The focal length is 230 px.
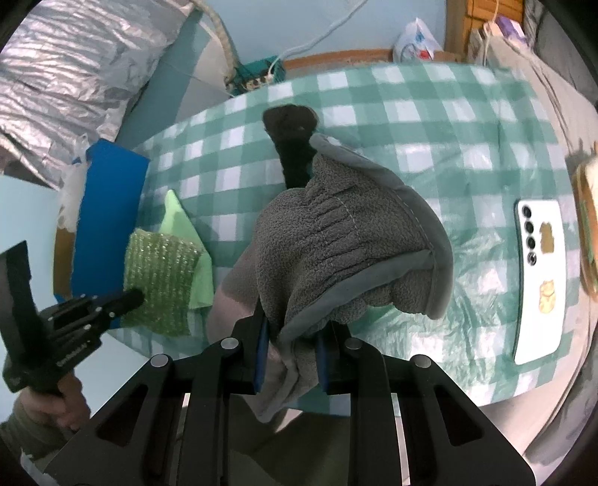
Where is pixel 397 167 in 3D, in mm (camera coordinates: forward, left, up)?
(189, -100, 69)

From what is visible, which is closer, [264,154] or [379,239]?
[379,239]

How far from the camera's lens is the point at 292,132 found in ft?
0.659

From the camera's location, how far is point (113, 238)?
0.948 feet

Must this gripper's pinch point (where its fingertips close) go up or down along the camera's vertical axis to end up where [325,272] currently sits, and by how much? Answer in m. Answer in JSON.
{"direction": "up", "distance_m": 0.024}

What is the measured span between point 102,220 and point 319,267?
0.348m

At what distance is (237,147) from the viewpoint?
0.261 m

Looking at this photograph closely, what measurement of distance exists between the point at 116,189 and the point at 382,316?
398mm

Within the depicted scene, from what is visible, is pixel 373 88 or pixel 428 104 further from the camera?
pixel 373 88

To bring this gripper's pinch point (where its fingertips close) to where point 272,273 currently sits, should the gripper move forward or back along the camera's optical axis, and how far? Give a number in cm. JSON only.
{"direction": "back", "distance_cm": 3.0}

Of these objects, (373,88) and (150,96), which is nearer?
(373,88)

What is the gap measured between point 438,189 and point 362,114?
0.361 feet

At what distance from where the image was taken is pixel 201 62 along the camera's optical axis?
0.807 metres

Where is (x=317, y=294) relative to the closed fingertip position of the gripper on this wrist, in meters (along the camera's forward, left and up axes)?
(-0.038, -0.010, 0.015)

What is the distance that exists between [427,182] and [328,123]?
119 mm

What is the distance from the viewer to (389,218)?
8.2cm

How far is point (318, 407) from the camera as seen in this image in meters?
0.187

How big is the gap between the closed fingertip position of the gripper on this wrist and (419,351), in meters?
0.132

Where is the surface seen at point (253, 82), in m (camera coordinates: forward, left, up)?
(1.054, 0.197, 0.888)

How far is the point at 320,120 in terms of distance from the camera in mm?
224

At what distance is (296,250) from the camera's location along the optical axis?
9.6 cm

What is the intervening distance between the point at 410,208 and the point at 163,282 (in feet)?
0.688

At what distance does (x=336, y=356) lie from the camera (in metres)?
0.075

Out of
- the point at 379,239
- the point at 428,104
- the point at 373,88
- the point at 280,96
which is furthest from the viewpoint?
the point at 280,96

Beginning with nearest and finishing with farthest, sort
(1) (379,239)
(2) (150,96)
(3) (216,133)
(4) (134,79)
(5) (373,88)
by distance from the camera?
(1) (379,239), (5) (373,88), (3) (216,133), (4) (134,79), (2) (150,96)

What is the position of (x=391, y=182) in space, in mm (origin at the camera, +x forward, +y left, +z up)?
(78, -38, 22)

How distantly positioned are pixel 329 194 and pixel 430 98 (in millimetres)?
211
